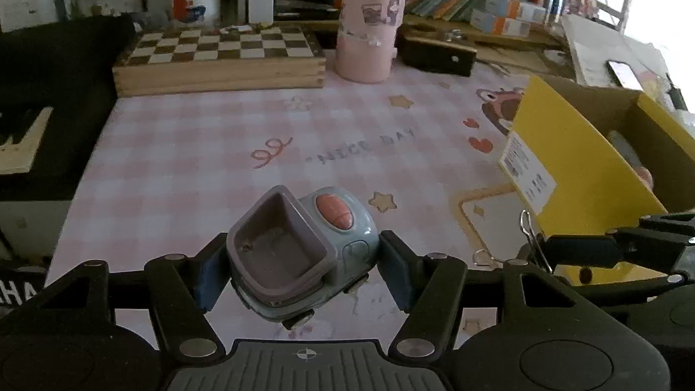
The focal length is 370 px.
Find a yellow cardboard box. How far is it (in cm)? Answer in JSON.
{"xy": [573, 180], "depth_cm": 27.4}
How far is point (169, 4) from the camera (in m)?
0.676
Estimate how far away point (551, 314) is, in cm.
6.1
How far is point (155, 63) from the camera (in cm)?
44.9
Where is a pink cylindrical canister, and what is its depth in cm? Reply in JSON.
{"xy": [371, 17], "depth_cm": 47.6}
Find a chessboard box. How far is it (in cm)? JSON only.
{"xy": [200, 68], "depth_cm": 46.2}
